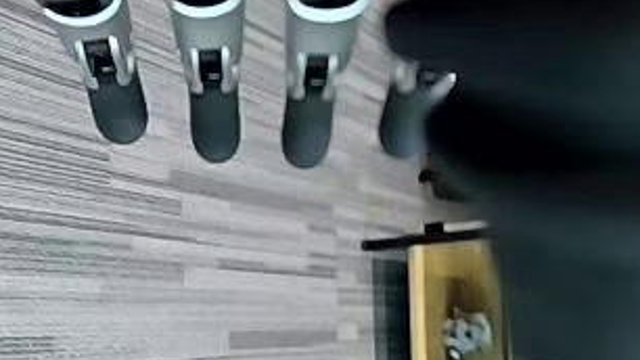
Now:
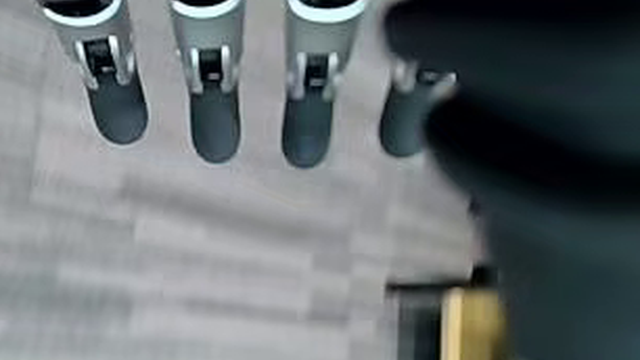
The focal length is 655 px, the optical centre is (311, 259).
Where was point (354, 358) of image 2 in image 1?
[341, 303]
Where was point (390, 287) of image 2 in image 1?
[365, 244]
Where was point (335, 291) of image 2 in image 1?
[325, 250]
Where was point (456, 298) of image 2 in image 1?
[419, 252]
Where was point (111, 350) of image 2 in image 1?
[173, 299]
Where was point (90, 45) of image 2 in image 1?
on the gripper
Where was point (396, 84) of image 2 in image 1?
on the gripper
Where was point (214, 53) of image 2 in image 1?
on the gripper
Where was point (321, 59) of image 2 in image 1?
on the gripper
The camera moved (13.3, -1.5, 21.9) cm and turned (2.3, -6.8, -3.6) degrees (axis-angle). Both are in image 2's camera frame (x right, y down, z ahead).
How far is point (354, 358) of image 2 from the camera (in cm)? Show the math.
Match in image 1: (341, 303)
Lens distortion: small
Corrected for the turn = (341, 303) rotated by (-2.3, 6.8, 3.6) degrees = (416, 335)
Shift in x = 416 - 354 = 62 px
Pixels from centre = 416 - 311 = 105 px
Depth = (focal length * move right - pixels from centre * move ahead) / shift = (655 * 13.3 - 105 * 21.9) / 62 = (8711.5 - 2299.5) / 62 = 6412 / 62 = 103.4 cm
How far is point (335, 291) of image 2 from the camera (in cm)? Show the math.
Match in image 1: (325, 250)
Lens distortion: small
Corrected for the turn = (325, 250) rotated by (-2.3, 6.8, 3.6) degrees = (403, 280)
Shift in x = 403 - 335 = 68 px
Pixels from centre = 403 - 311 = 92 px
Depth = (focal length * move right - pixels from centre * move ahead) / shift = (655 * 13.3 - 92 * 21.9) / 68 = (8711.5 - 2014.8) / 68 = 6696.7 / 68 = 98.5 cm
